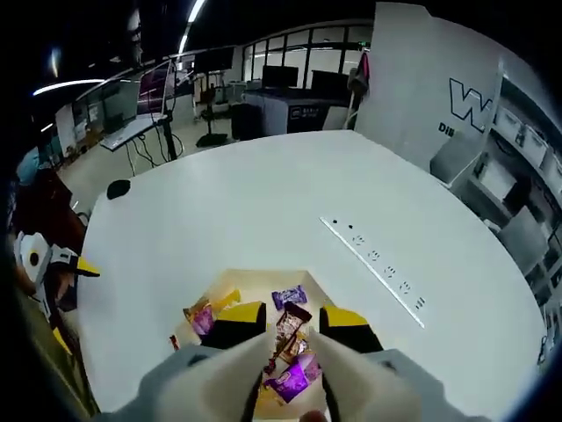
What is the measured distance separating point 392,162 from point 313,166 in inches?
14.92

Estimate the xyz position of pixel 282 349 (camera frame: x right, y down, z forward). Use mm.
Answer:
(-8, 149, 178)

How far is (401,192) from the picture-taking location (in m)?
0.481

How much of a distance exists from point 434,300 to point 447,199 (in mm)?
479

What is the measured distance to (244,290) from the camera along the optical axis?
0.760 feet

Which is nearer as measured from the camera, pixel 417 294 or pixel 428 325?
pixel 428 325

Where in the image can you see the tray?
(263, 278)

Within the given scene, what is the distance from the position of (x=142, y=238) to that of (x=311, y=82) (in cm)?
390.2

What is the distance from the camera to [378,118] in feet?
6.125

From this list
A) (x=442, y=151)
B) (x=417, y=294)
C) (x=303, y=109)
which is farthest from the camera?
(x=303, y=109)

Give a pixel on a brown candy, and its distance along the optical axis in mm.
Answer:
(291, 323), 200 mm

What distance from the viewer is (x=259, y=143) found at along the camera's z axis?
61.6cm

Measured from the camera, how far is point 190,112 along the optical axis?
3.181m

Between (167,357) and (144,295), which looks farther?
(144,295)

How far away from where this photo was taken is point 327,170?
0.508m

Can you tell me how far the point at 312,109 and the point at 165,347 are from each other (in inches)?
90.23

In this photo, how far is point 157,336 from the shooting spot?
6.83 inches

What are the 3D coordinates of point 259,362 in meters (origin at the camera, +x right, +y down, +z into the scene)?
(-0.015, 0.069, 0.070)

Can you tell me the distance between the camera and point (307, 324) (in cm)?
20.9
